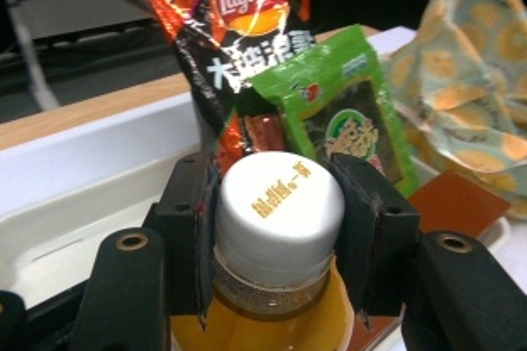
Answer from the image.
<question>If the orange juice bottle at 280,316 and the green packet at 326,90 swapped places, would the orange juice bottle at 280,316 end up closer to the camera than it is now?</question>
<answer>no</answer>
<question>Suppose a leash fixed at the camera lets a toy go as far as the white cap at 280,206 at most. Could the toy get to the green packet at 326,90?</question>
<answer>no</answer>
